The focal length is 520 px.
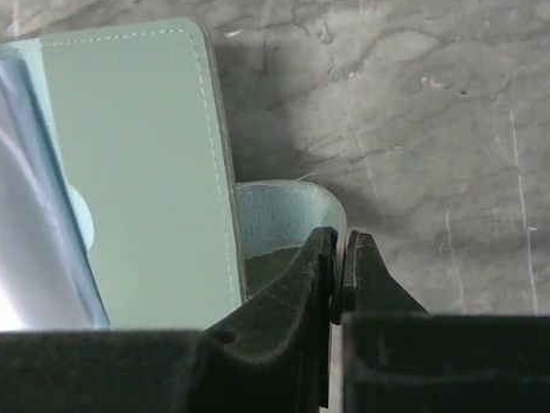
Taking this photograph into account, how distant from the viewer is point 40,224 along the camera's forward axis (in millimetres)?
176

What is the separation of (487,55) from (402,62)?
0.023 meters

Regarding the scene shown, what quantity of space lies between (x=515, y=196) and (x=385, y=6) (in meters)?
0.066

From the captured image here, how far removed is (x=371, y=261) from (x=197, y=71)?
6.5cm

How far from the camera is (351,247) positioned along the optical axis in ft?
0.425

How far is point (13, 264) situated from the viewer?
0.591 feet

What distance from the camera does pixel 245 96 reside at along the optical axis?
15.4 cm

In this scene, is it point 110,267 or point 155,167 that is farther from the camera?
point 110,267

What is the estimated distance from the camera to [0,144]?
0.559 feet

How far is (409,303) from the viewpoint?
9.1 centimetres

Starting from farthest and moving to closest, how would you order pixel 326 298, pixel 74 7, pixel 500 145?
1. pixel 74 7
2. pixel 500 145
3. pixel 326 298

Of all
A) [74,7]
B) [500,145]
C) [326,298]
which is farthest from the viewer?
[74,7]

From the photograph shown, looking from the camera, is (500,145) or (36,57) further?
(36,57)

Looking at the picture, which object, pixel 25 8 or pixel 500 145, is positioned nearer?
pixel 500 145

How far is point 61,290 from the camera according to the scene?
7.21 inches

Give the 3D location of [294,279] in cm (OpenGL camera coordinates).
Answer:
(0.4, -1.5, -10.7)

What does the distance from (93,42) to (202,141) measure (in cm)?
4.1

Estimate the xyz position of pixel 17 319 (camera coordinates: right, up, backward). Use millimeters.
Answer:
(-83, -37, -187)

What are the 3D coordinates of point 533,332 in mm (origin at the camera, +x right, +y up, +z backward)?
(17, -8, -31)

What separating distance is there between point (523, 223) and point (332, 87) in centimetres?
7.0

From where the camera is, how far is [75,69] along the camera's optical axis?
0.153 m

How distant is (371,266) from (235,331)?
40 millimetres

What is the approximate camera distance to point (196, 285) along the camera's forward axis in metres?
0.157
